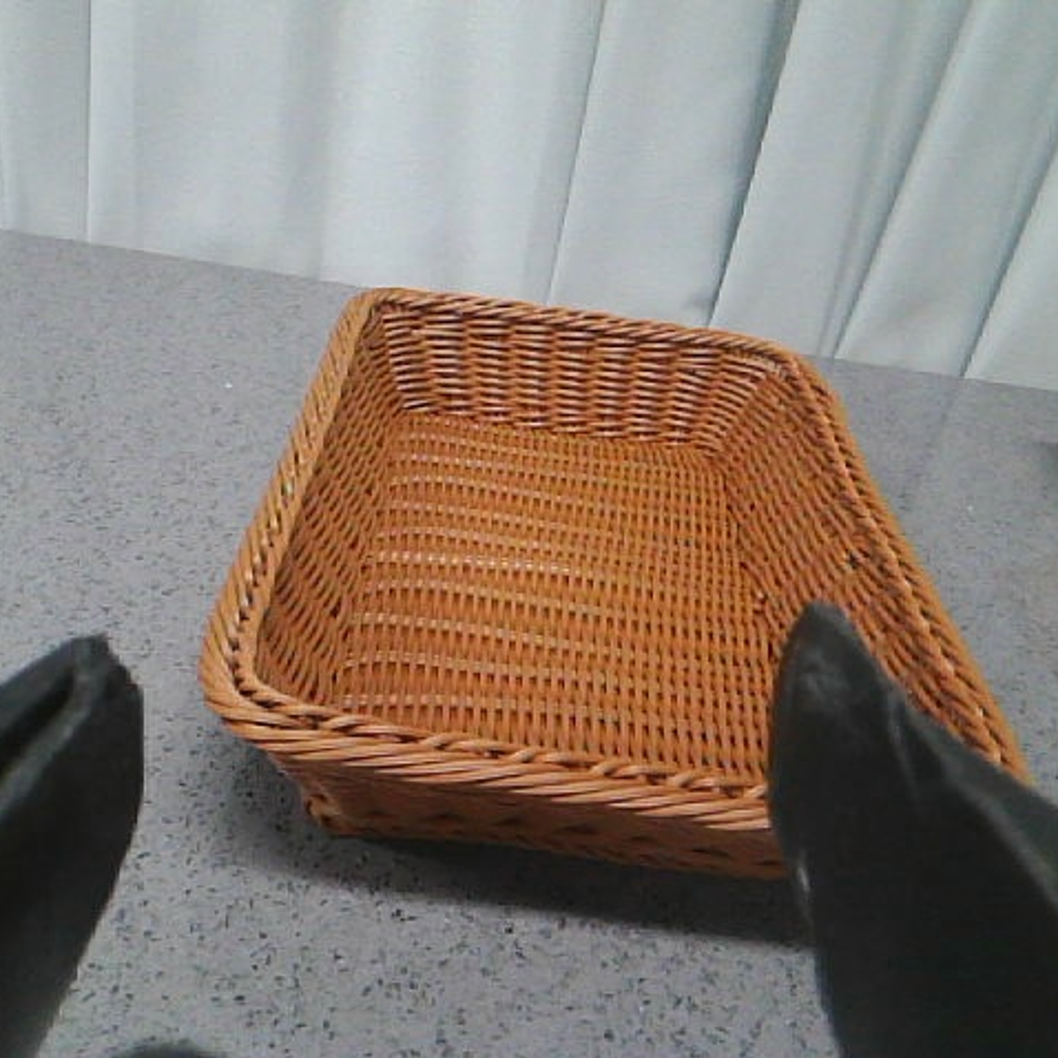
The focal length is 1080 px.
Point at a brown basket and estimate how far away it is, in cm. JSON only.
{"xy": [541, 541], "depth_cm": 48.5}
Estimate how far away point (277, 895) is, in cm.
31.9
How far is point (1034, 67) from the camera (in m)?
0.682
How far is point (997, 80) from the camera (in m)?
0.679
